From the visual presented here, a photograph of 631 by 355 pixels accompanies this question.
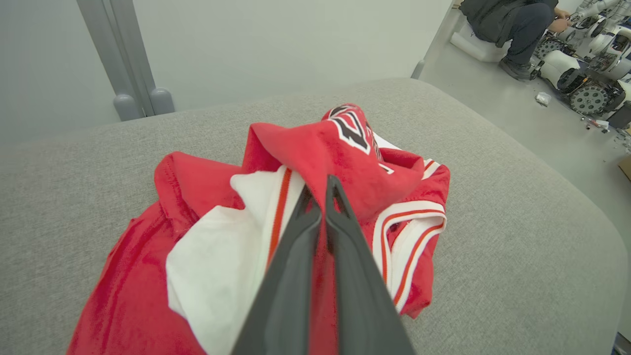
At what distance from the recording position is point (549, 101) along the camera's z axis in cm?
213.5

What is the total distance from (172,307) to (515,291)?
28.8cm

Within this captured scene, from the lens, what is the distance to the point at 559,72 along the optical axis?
213.7 centimetres

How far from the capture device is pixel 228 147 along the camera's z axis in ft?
0.873

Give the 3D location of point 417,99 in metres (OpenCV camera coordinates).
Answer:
(0.198, -0.134, 0.457)

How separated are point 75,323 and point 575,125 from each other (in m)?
3.002

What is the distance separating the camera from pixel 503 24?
1796 mm

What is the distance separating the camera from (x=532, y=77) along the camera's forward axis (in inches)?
92.13

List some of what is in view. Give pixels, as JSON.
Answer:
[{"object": "garment", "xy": [296, 143]}]

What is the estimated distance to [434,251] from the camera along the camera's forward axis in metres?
0.225

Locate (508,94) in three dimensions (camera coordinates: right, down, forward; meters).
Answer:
(1.716, -0.657, 2.064)

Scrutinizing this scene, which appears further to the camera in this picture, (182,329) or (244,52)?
(244,52)

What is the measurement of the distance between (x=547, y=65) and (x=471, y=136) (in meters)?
2.877

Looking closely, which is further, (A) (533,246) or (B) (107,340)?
(A) (533,246)

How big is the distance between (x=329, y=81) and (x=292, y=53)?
174 mm

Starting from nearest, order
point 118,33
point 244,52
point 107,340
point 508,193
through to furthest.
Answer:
point 107,340, point 508,193, point 118,33, point 244,52

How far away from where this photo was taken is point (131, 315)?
0.141 metres

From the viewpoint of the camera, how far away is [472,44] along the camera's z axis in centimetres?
219.4
